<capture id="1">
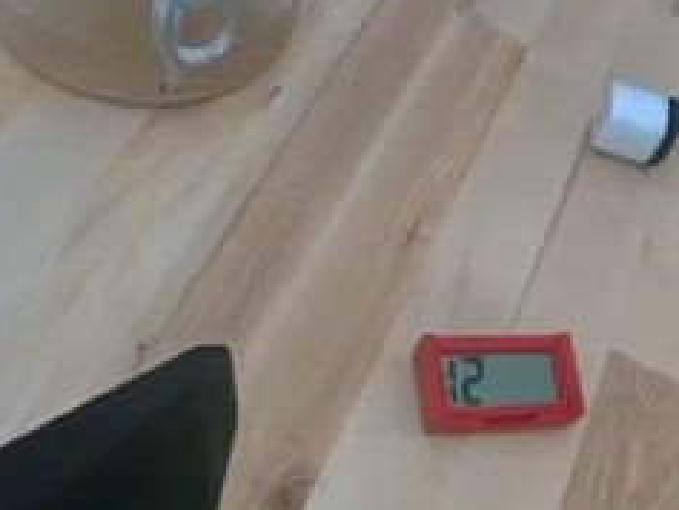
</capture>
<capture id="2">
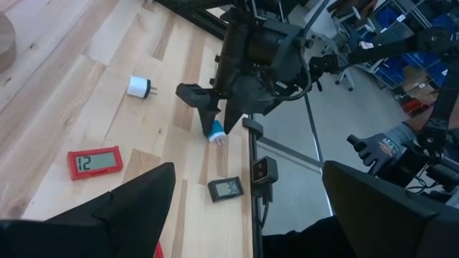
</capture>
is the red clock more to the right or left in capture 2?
Left.
